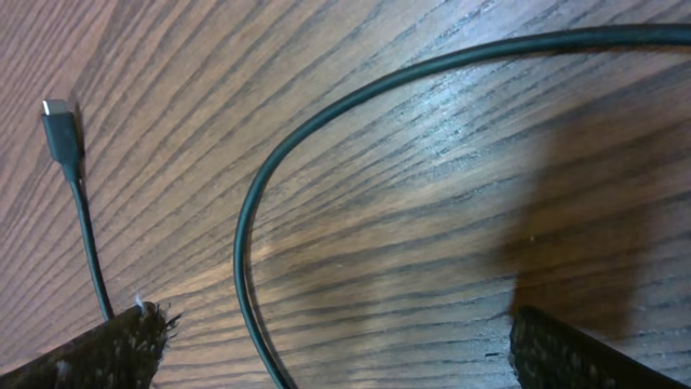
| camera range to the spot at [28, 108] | 19.1 cm |
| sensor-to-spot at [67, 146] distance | 16.8 cm |
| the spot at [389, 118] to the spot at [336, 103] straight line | 1.7 cm |
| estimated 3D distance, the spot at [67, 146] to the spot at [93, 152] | 1.1 cm |
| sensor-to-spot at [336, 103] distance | 10.9 cm |
